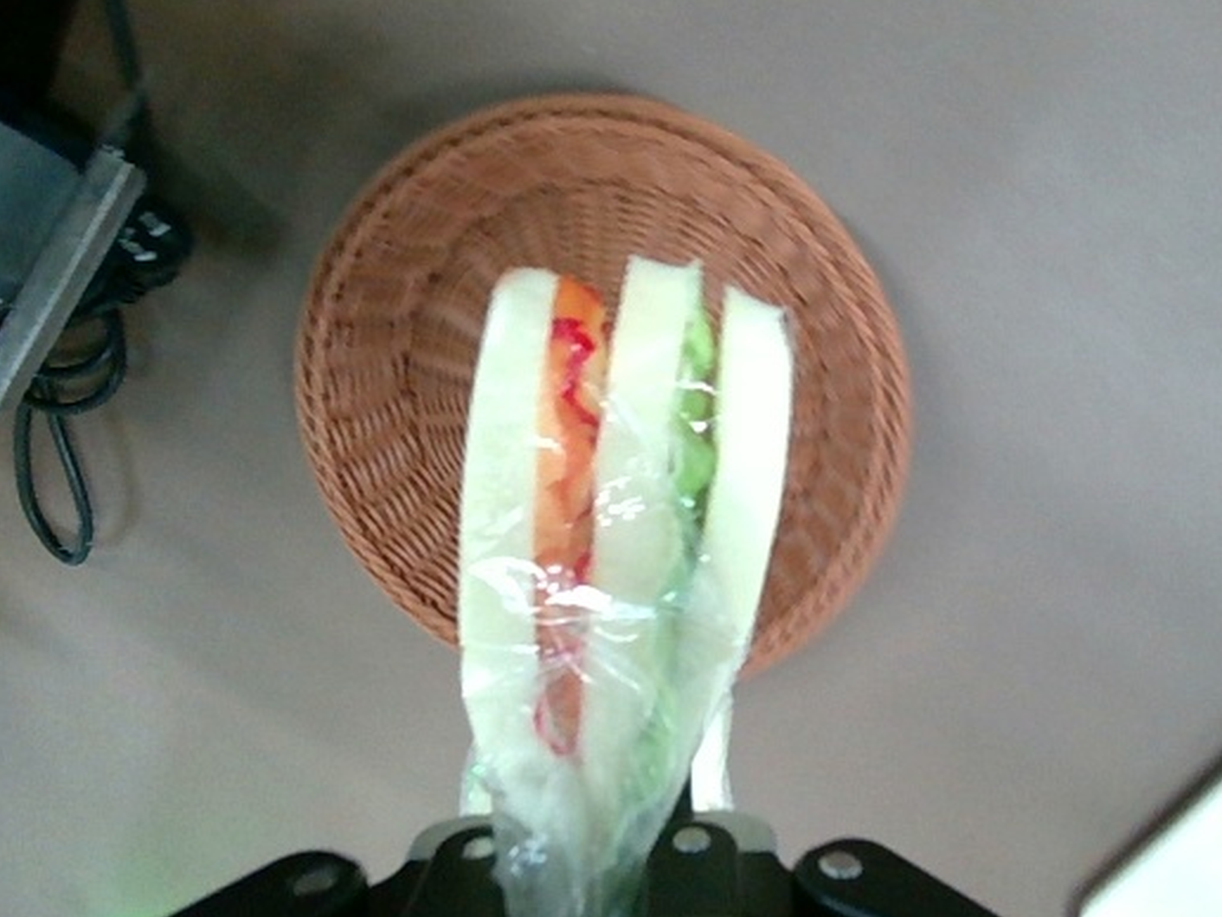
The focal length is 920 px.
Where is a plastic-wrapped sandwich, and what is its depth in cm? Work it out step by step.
Position in the image: (628, 437)
Opposite edges: (459, 622), (747, 650)
Apparent size = √((747 − 459)² + (650 − 622)²) = 289 px
Real size ≈ 4.1 cm
Depth = focal length × real size / apparent size = 920 × 4.1 / 289 = 13.1 cm
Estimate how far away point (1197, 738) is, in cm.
51.6
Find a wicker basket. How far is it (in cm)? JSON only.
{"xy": [571, 183], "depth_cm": 43.5}
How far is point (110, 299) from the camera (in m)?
0.472
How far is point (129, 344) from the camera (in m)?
0.500
